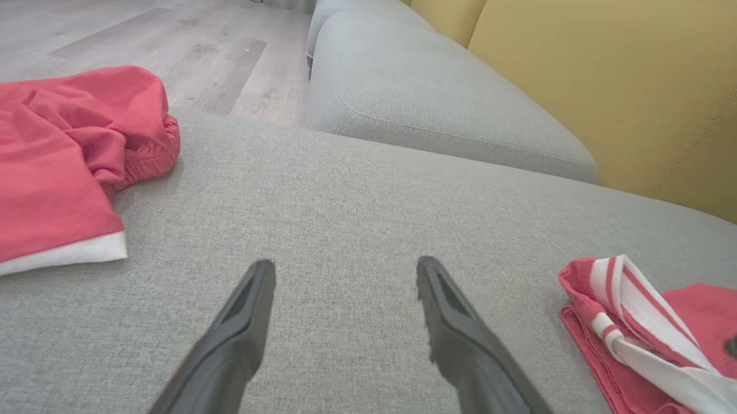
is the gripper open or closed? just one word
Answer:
open
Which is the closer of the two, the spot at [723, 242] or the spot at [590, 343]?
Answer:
The spot at [590, 343]
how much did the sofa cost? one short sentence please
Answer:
i can't tell the sofa's price from a photo.
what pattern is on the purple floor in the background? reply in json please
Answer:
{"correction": "the floor isn't purple, it's a pale greyish wood", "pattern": "wood-grain planks"}
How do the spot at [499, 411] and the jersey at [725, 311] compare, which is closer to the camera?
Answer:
The spot at [499, 411]
